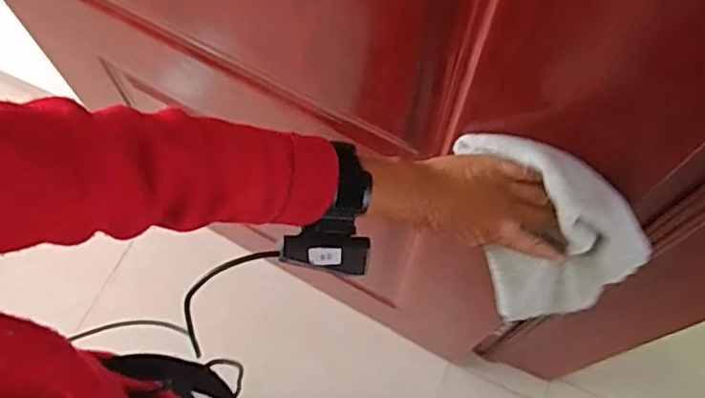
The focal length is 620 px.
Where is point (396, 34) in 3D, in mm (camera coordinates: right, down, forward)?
(33, -123, 467)

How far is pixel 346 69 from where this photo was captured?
55.6 centimetres

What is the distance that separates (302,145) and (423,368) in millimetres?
1045

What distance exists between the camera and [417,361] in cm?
139.7

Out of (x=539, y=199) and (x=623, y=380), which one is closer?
(x=539, y=199)

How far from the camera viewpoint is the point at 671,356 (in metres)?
1.415

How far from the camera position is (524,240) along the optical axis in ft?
1.719

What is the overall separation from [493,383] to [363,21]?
106.2 centimetres

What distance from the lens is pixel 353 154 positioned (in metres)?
0.468

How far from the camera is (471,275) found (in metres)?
1.053

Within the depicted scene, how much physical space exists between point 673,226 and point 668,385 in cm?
99.3

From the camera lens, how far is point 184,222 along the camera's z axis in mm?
410

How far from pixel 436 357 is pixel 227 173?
1.071 m

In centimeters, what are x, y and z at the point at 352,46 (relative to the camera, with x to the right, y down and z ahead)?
(0.0, -12.7, 51.9)

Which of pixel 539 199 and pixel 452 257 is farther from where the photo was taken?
pixel 452 257

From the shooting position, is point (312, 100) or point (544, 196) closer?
point (544, 196)

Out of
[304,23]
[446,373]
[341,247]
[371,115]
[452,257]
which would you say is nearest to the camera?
[341,247]

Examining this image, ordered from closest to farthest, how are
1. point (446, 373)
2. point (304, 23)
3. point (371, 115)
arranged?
point (304, 23) < point (371, 115) < point (446, 373)

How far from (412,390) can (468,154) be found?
964 mm

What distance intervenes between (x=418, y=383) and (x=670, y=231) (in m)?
0.884

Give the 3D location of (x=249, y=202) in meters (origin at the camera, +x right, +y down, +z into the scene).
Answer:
(-0.069, 0.002, 0.420)

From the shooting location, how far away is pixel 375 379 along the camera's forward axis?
140.1cm

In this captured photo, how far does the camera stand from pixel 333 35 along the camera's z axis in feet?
1.698
